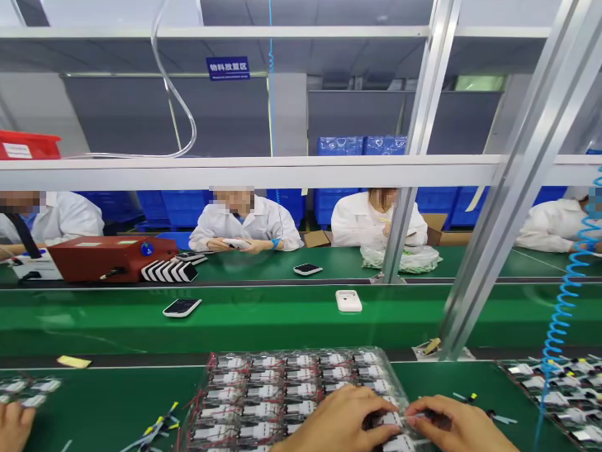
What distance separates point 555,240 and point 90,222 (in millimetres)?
2180

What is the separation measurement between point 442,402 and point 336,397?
131mm

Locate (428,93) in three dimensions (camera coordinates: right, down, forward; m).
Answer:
(0.273, -0.371, 0.597)

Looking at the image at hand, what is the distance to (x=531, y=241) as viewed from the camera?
3.947ft

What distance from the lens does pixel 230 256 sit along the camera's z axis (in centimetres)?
117.6

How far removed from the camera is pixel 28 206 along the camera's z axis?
1078 millimetres

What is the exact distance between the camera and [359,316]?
0.923 m

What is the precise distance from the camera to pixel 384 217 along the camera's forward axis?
1146mm

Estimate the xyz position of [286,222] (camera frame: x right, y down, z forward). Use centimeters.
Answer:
(-6.6, -2.0, 116.5)

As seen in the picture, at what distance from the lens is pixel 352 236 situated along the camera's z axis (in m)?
1.210

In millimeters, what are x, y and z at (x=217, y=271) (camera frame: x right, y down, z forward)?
(-345, 251, 1060)

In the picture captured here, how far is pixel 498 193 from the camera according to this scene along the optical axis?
36.4cm

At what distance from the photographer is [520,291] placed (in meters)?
1.448

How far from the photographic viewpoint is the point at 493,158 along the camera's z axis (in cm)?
37.1
